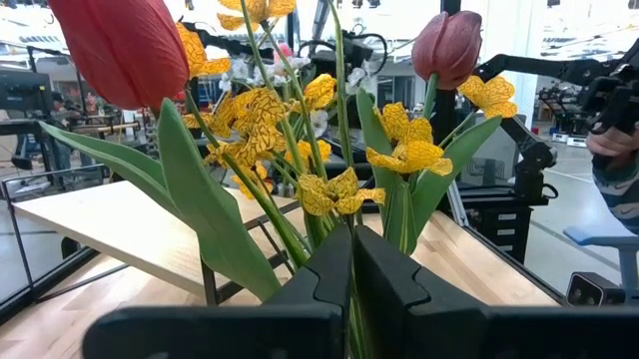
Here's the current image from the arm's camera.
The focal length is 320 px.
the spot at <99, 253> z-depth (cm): 60
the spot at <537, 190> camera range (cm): 84
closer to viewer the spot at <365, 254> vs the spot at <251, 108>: spot at <365, 254>
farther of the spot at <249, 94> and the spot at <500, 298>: spot at <500, 298>
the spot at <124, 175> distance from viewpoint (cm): 11
